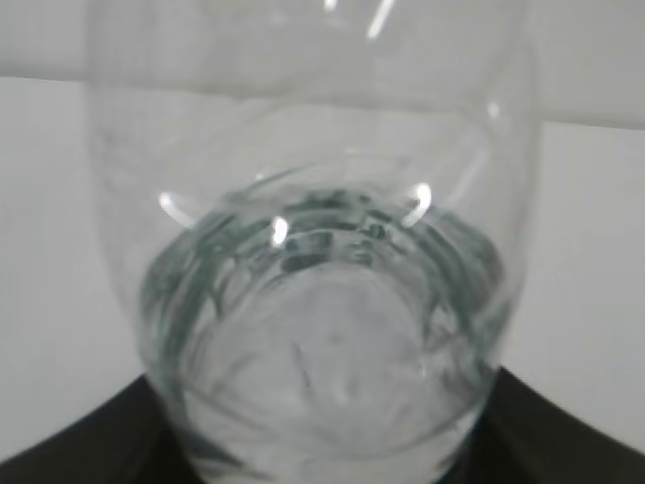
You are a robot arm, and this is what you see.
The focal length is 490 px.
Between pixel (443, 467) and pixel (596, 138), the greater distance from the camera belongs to pixel (596, 138).
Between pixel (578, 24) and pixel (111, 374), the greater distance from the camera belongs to pixel (578, 24).
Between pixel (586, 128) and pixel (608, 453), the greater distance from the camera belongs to pixel (586, 128).
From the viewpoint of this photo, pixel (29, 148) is 43.6 centimetres away.
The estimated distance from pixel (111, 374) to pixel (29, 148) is 27.9 centimetres.
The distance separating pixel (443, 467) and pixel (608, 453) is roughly 4.0 centimetres.
